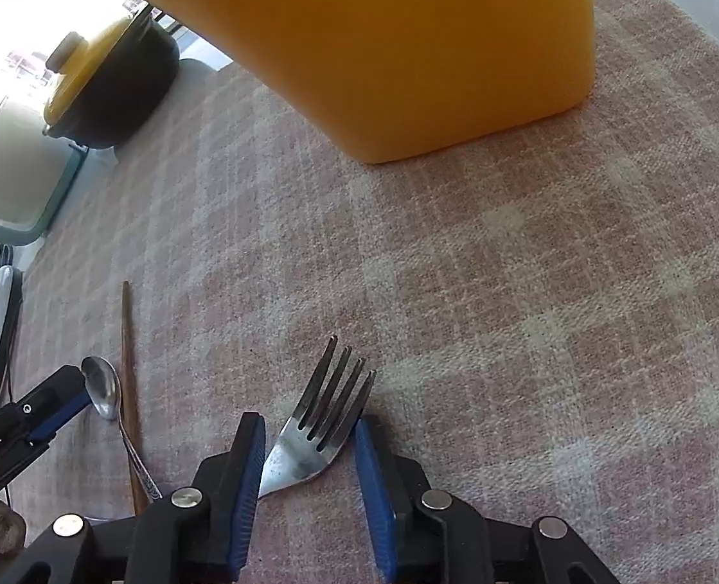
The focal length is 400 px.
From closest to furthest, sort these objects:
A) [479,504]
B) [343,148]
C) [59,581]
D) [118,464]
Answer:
[59,581] → [479,504] → [343,148] → [118,464]

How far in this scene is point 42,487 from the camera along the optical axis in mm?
223

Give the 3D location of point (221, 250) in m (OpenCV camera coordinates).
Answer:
(-0.068, -0.021, 0.186)

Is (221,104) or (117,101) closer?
(221,104)

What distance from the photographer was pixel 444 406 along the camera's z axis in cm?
11.5

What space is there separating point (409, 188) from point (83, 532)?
0.481 feet

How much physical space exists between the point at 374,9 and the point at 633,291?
105 millimetres

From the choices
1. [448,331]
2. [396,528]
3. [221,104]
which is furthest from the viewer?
[221,104]

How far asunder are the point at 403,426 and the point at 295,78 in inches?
4.50

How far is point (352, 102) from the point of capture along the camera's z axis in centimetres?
12.0

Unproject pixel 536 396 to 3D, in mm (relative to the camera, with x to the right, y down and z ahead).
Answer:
(52, 29, 104)

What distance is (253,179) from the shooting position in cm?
19.4

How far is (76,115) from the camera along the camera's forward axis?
265 millimetres

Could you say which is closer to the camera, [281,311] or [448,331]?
[448,331]

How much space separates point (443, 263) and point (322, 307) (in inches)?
1.89

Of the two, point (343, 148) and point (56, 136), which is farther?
point (56, 136)

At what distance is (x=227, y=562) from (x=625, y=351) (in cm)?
11.2

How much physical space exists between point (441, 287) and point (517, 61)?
79mm

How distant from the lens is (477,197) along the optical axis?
0.435 feet

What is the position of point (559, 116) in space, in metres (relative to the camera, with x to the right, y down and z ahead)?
(0.078, -0.067, 0.126)

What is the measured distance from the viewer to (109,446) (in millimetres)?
188

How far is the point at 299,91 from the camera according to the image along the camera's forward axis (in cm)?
11.7

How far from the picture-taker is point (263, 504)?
0.430ft
